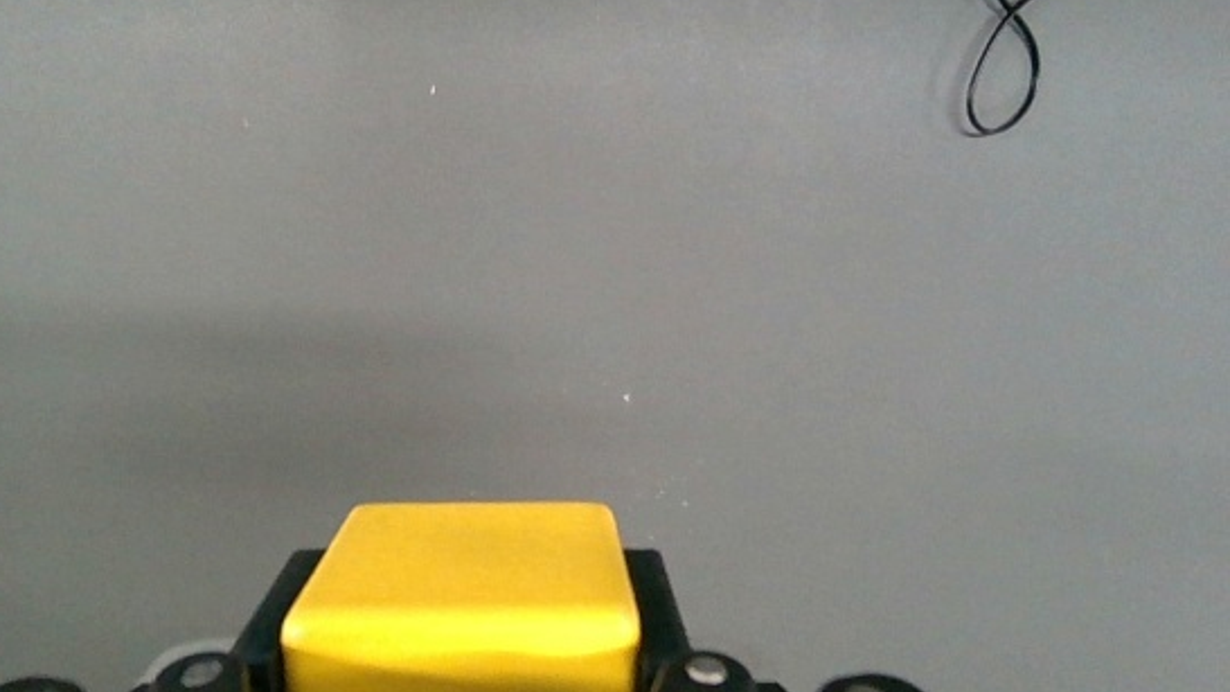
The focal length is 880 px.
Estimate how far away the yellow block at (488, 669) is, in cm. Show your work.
True size ≈ 4.8 cm
Endpoints: (287, 669), (631, 669)
Size in the image = 631 - 287 = 344 px
Distance = focal length * true size / size in the image = 880 * 4.8 / 344 = 12.3 cm
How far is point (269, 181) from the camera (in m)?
0.558
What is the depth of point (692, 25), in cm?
52.8
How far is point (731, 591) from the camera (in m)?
0.604
